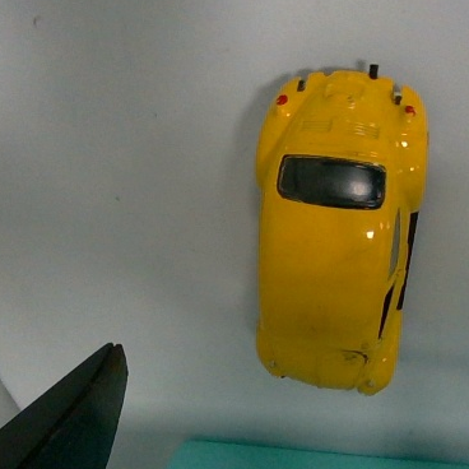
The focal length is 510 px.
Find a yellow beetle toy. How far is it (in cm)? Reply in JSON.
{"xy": [334, 247], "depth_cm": 12.3}
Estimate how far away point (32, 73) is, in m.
0.162
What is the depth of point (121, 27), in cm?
14.9
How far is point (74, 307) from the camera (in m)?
0.211
